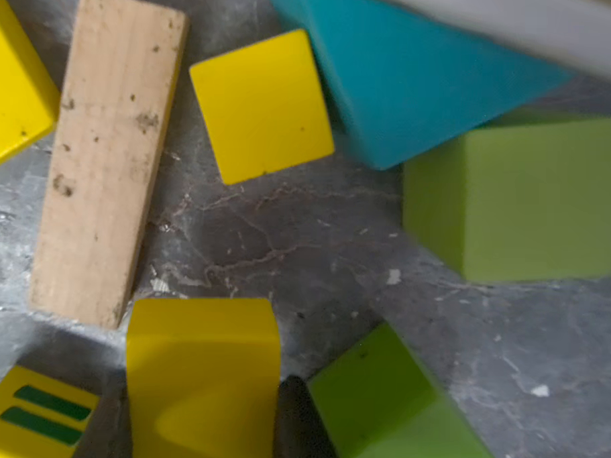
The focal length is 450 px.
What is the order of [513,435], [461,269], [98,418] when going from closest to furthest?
1. [98,418]
2. [461,269]
3. [513,435]

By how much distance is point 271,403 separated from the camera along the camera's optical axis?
0.094 m

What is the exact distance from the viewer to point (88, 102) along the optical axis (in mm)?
95

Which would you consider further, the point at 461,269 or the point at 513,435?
the point at 513,435

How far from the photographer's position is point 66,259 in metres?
0.104

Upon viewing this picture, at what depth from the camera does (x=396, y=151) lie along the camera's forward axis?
0.310ft

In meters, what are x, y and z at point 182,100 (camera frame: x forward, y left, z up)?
(0.112, 0.032, 0.032)

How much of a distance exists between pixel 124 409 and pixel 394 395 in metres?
0.062

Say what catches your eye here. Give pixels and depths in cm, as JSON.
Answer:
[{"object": "yellow block", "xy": [204, 353], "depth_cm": 8.7}]

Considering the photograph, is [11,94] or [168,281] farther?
[168,281]

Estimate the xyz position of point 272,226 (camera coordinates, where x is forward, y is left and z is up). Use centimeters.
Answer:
(12.6, 1.0, 0.1)

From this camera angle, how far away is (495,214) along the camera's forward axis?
0.335ft

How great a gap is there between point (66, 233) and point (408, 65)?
84 mm

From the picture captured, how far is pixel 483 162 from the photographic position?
0.323 feet

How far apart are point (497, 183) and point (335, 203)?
4.0 cm

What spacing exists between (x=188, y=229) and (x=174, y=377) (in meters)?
0.044

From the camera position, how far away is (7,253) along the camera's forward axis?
0.114 meters

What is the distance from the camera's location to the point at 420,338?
5.67 inches
